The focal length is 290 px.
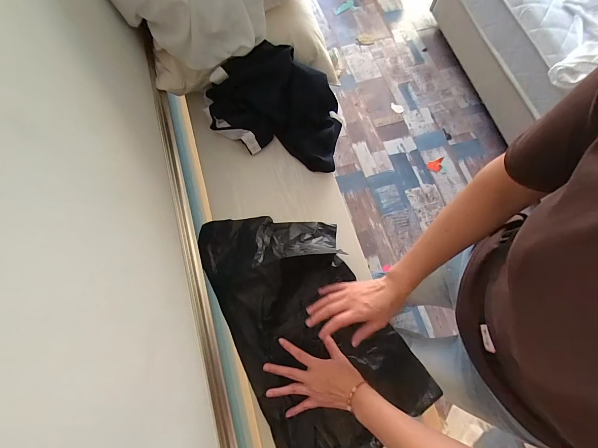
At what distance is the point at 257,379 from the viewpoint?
1.779ft

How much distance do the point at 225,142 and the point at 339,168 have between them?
33.54 inches

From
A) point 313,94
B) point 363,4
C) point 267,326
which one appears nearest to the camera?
point 267,326

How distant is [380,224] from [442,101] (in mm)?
797

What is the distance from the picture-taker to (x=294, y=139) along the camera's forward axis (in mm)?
636

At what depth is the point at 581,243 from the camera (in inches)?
7.68

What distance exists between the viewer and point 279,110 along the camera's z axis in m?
0.615

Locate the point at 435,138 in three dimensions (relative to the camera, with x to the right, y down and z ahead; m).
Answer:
(0.706, -0.441, 1.476)

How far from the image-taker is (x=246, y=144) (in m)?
0.635

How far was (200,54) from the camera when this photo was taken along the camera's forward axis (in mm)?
554

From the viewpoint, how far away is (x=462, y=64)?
1595 millimetres

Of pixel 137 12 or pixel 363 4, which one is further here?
pixel 363 4

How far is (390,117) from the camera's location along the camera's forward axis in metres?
1.554

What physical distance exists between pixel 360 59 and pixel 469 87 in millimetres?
636

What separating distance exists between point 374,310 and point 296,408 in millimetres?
229

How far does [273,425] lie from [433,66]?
190.4cm

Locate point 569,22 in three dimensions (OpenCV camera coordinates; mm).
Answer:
(1004, -749, 1061)

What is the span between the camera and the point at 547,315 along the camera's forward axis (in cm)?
21.4

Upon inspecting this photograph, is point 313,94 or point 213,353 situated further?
point 313,94

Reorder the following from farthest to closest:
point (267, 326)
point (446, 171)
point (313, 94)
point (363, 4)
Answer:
point (363, 4) → point (446, 171) → point (313, 94) → point (267, 326)

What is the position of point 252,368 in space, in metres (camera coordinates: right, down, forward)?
(-0.089, 0.277, 0.549)

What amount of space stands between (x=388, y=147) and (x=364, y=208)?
0.371 meters

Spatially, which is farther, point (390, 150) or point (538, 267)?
point (390, 150)
